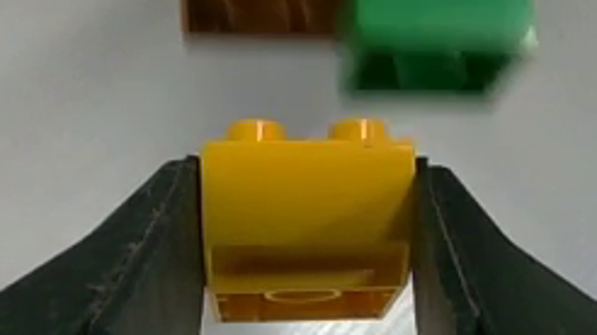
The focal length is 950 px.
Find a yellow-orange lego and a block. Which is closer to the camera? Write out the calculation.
Yellow-orange lego: at (309, 217), depth ~ 13.6 cm
Block: at (438, 23), depth ~ 16.6 cm
Compare the depths: 13.6 < 16.6
Closer: yellow-orange lego
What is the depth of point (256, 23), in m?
0.18
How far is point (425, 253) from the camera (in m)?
0.12
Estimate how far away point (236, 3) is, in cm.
18.0
